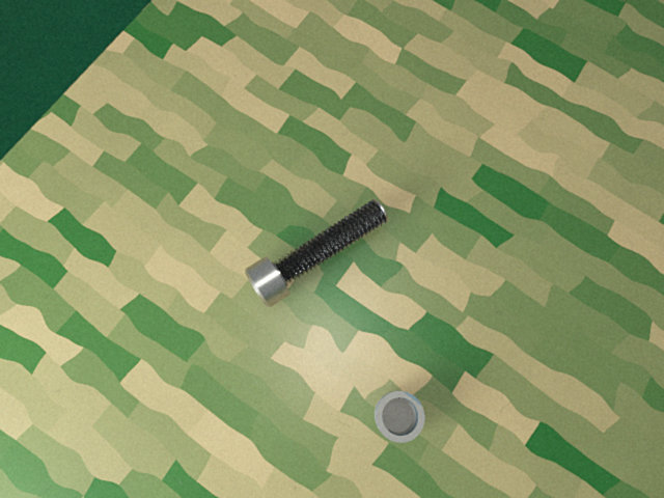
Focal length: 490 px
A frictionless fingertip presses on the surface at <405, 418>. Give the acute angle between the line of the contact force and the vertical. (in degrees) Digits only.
0
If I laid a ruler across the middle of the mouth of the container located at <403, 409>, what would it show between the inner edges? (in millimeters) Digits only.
23
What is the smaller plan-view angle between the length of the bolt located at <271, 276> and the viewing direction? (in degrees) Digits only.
57
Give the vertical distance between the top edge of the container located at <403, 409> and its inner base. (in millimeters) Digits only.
15
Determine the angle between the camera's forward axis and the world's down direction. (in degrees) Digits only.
15
